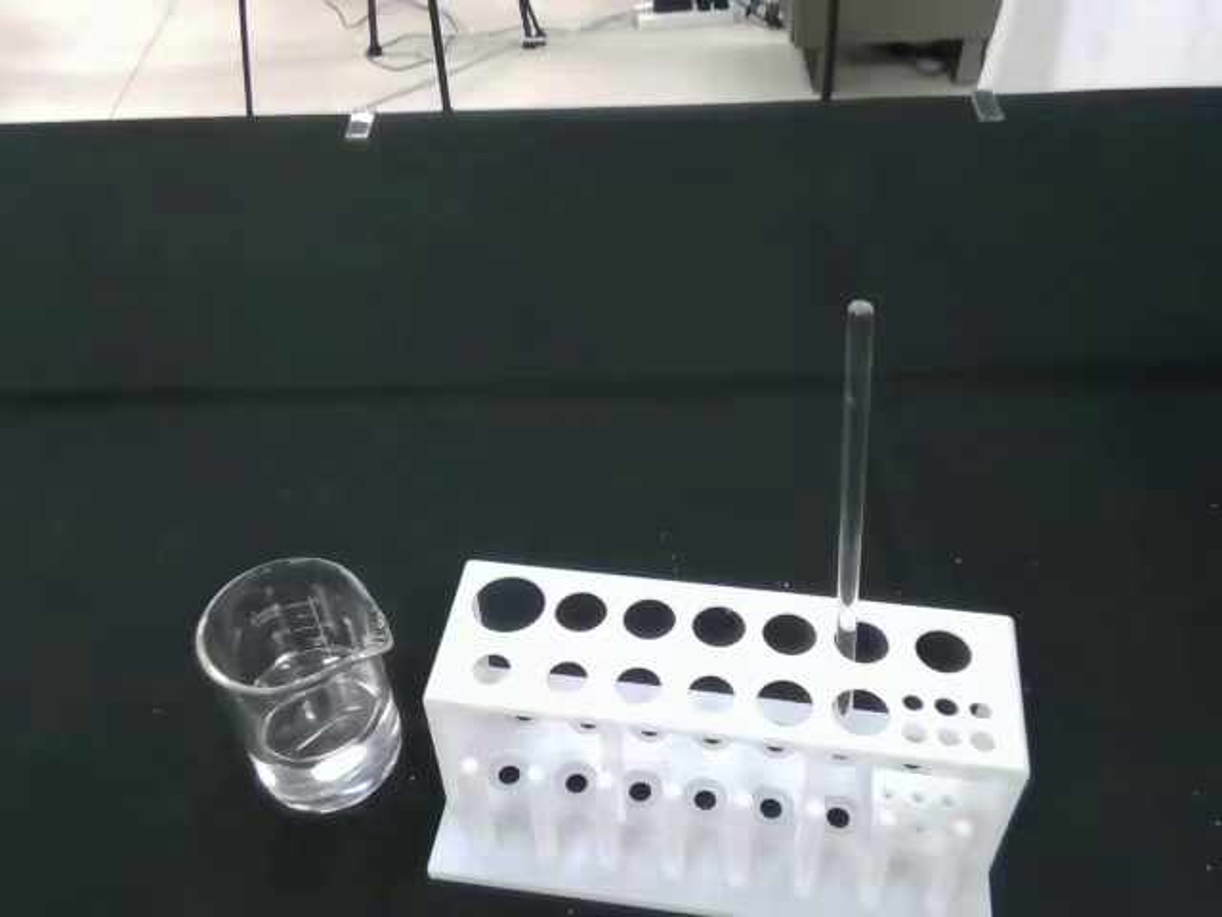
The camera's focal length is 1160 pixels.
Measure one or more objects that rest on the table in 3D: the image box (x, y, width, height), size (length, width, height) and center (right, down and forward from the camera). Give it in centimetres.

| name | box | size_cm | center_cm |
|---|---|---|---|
| clear glass beaker | [197, 558, 204, 254] | [6.6, 6.6, 10.0] | [-12.8, 10.0, 50.4] |

